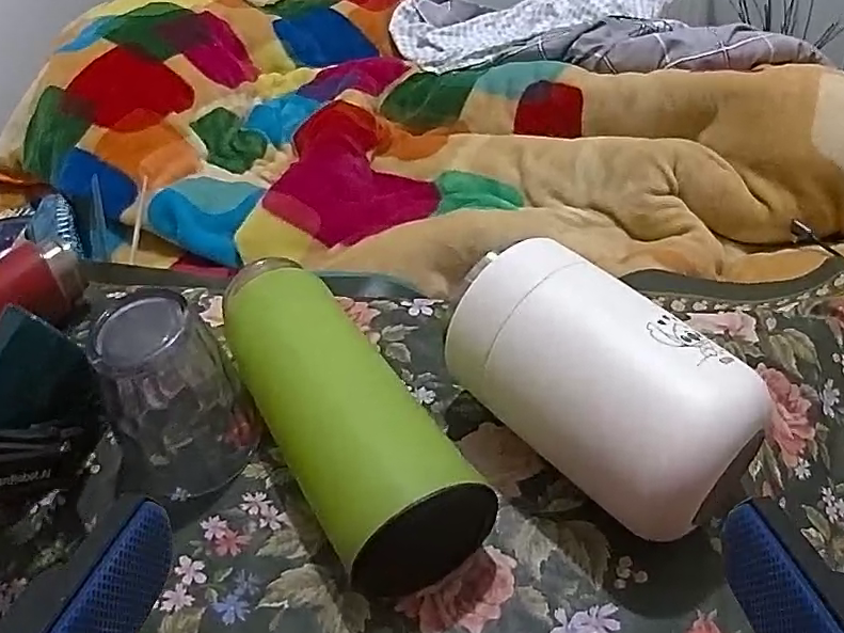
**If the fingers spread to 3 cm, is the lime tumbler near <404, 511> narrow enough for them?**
No.

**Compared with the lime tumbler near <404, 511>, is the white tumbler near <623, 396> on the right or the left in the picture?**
right

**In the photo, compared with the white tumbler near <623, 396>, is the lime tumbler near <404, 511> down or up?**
down

